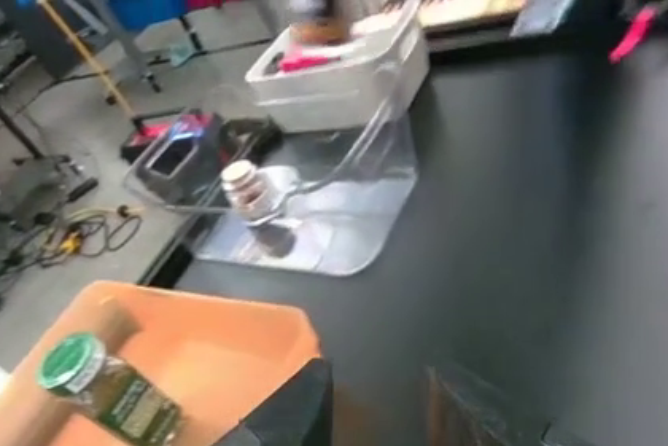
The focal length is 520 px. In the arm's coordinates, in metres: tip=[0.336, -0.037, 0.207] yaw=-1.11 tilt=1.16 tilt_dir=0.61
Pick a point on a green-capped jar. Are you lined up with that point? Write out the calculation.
Green-capped jar: at (112, 392)
Where the gripper would land if it went straight down: below the image
Offset right in the image ≈ -0.219 m
Offset up in the image ≈ 0.133 m
Image right, in the arm's axes = (cos(yaw), sin(yaw)) = (cos(-1.11), sin(-1.11)) = (0.445, -0.896)
Image up, in the arm's axes = (-sin(yaw), cos(yaw)) = (0.896, 0.445)
Move = offset right × image right + offset up × image up = -0.219 × (0.445, -0.896) + 0.133 × (0.896, 0.445) = (0.022, 0.255) m
Goal = tip + move = (0.336, -0.037) + (0.022, 0.255) = (0.358, 0.218) m
Distance to move = √(0.022² + 0.255²) = 0.256 m
Lined up (within 0.02 m)? 0.256 ≥ 0.02, so no
